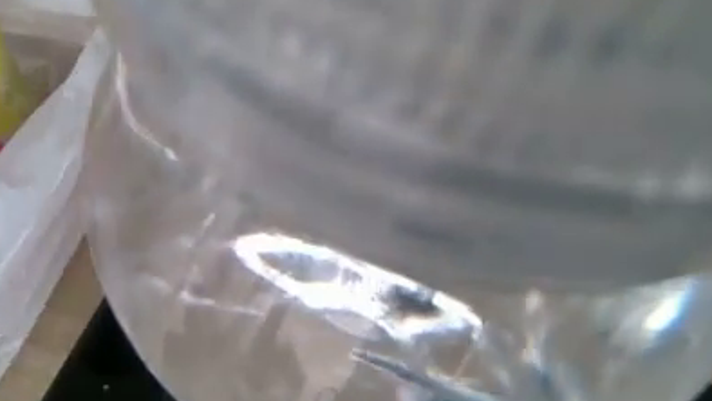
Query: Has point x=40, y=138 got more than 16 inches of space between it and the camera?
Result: No
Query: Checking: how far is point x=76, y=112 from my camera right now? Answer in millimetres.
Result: 313 millimetres
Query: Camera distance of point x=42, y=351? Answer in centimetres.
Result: 33.1 centimetres
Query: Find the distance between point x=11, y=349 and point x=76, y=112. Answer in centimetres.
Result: 14.6 centimetres
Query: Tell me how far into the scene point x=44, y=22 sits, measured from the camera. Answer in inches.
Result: 13.8 inches
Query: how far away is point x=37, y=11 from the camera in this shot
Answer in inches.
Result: 13.6 inches
